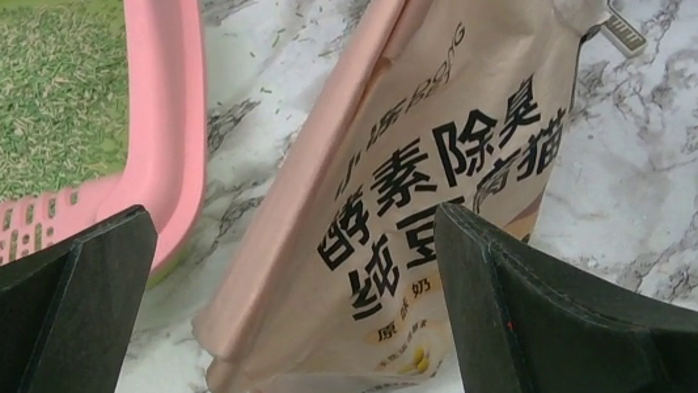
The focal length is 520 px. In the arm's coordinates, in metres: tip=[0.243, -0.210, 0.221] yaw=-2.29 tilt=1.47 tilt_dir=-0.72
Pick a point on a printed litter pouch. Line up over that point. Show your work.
Printed litter pouch: pixel (445, 100)
Going straight down, the gripper lands at: (314, 367)
Gap right in the picture ≈ 0.048 m
Gap up in the picture ≈ 0.037 m
Picture right, in the arm's axes = (cos(yaw), sin(yaw)) = (cos(-2.29), sin(-2.29)) = (-0.659, -0.752)
Picture up, in the arm's axes = (-sin(yaw), cos(yaw)) = (0.752, -0.659)
Move = gap right × picture right + gap up × picture up = 0.048 × (-0.659, -0.752) + 0.037 × (0.752, -0.659) = (-0.004, -0.060) m
New position = tip + move = (0.243, -0.210) + (-0.004, -0.060) = (0.239, -0.270) m
Length of the move = √((-0.004)² + (-0.060)²) = 0.060 m
Already lined up (within 0.02 m)? 0.060 ≥ 0.02, so no
